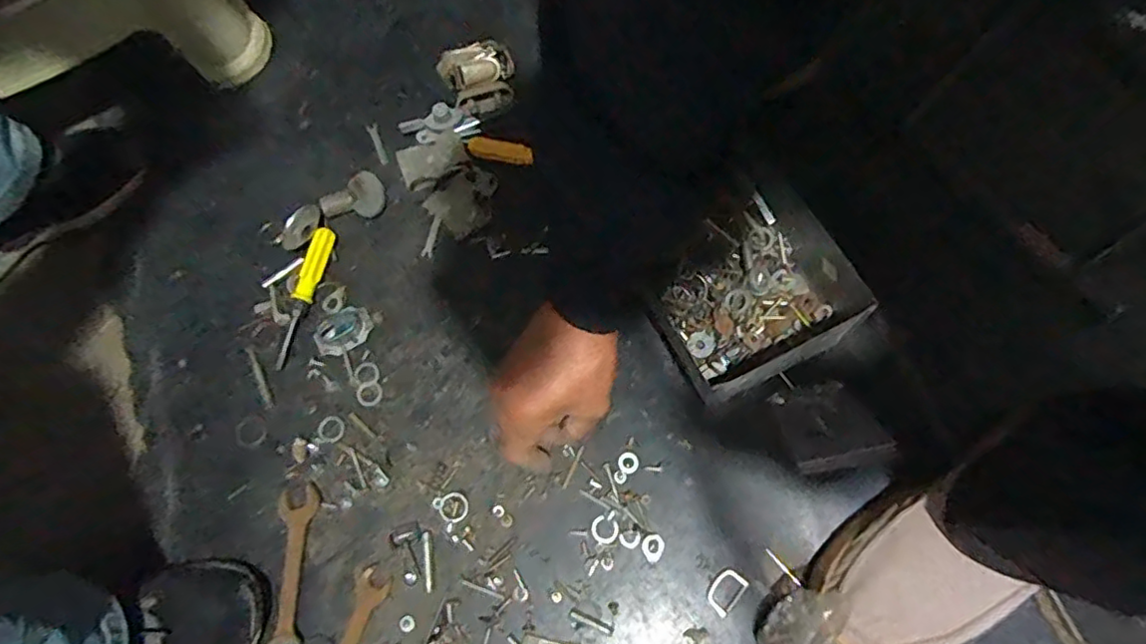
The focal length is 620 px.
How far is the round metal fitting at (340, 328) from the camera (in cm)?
54.8
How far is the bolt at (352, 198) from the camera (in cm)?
59.1
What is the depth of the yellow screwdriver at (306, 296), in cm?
55.4
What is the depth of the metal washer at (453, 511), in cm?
49.2
